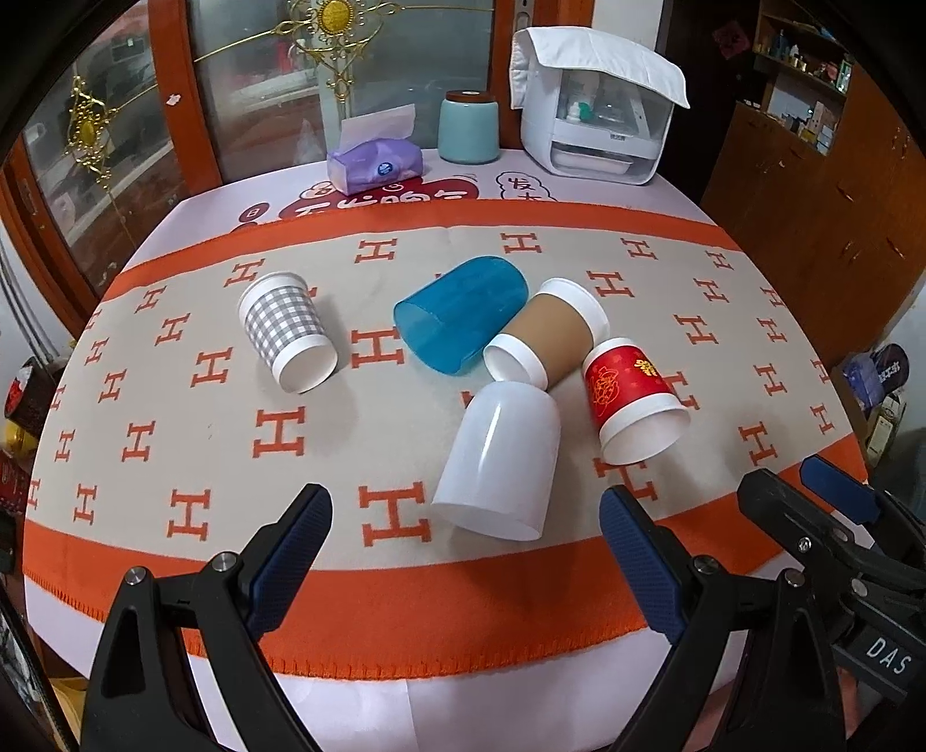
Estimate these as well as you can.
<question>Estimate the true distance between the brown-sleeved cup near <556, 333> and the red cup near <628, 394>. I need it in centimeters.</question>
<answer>About 6.8 centimeters apart.</answer>
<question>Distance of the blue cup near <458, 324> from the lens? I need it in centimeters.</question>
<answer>About 25.1 centimeters from the camera.</answer>
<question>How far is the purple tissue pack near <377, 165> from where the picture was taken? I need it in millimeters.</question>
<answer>450 millimeters from the camera.</answer>
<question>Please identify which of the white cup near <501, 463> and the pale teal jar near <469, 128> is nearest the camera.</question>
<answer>Closer: the white cup</answer>
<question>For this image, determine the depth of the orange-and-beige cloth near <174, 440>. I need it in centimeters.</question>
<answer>About 24.2 centimeters.</answer>
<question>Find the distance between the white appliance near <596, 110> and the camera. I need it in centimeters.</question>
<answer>About 42.9 centimeters.</answer>
